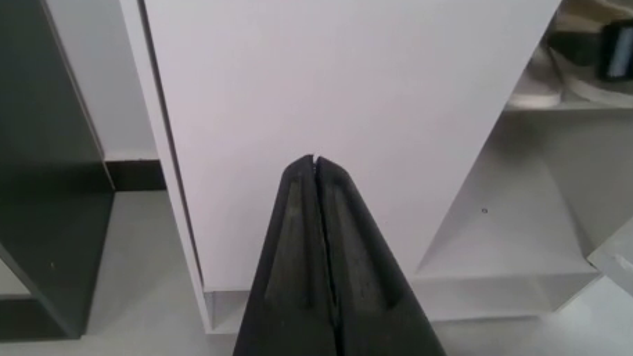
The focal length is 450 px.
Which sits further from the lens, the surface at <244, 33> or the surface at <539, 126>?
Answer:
The surface at <539, 126> lies farther out.
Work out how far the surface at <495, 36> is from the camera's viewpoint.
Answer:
Approximately 0.238 m.
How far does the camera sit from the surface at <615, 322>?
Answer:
Approximately 0.569 m.
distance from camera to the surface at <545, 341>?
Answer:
0.543 m from the camera.
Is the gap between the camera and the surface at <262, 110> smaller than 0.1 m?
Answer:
No
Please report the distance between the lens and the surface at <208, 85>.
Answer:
That's 0.237 m.
